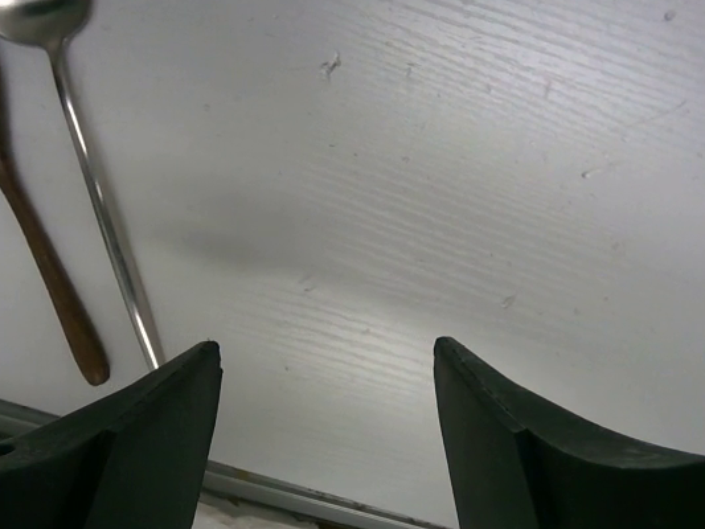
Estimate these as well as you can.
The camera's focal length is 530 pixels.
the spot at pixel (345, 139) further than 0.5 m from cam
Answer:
nope
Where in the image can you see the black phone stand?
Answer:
I can't spot any black phone stand.
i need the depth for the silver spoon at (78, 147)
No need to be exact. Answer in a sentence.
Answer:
The distance between the camera and the silver spoon at (78, 147) comes out to 0.21 m.
